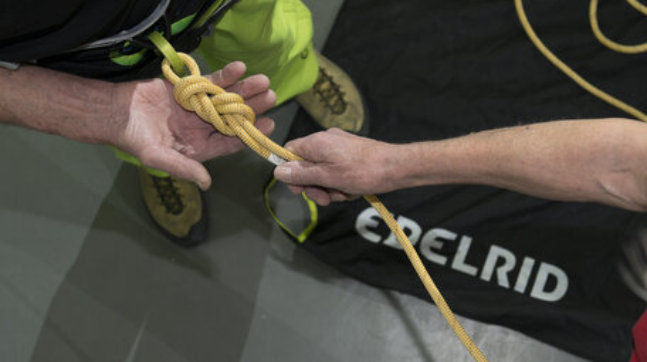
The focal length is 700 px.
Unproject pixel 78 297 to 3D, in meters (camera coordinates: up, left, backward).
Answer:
(-0.26, 0.55, -1.57)

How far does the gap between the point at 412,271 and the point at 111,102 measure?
2.55 ft

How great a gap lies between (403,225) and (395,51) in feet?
1.39

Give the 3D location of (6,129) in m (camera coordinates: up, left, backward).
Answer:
(0.12, 0.76, -1.69)

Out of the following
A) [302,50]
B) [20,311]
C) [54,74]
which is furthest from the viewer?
[20,311]

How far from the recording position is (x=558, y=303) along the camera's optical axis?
4.88 ft

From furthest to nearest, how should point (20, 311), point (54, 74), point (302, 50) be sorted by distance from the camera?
point (20, 311)
point (302, 50)
point (54, 74)

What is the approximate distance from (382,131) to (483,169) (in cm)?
68

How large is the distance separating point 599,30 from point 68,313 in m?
1.39

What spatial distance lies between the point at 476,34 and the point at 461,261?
550 mm

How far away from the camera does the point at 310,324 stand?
1.53 meters

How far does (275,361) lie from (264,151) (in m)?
0.66

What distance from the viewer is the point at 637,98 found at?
5.23ft

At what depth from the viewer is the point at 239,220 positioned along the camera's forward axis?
63.2 inches

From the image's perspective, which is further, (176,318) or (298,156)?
(176,318)

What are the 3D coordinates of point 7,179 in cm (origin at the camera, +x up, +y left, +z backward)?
(0, 74, -165)

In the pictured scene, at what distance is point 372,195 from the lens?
3.55 ft

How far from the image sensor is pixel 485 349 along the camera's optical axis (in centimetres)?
149

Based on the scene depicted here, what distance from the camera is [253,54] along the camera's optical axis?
121 cm

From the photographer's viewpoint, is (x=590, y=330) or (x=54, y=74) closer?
(x=54, y=74)

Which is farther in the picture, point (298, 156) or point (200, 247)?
point (200, 247)

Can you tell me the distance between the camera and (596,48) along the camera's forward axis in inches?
64.2

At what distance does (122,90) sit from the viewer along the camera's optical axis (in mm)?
1034
